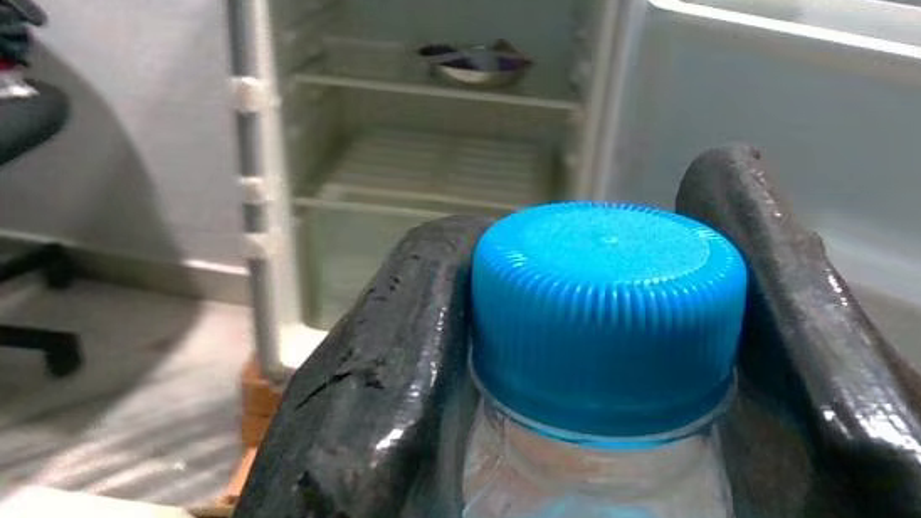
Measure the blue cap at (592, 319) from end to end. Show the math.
Physical span ≈ 2.8 cm
Edges: (474, 311), (738, 329)
Span in pixels = √((738 - 474)² + (329 - 311)²) = 265 px
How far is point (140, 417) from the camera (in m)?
1.12
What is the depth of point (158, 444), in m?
1.08
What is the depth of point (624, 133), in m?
0.66
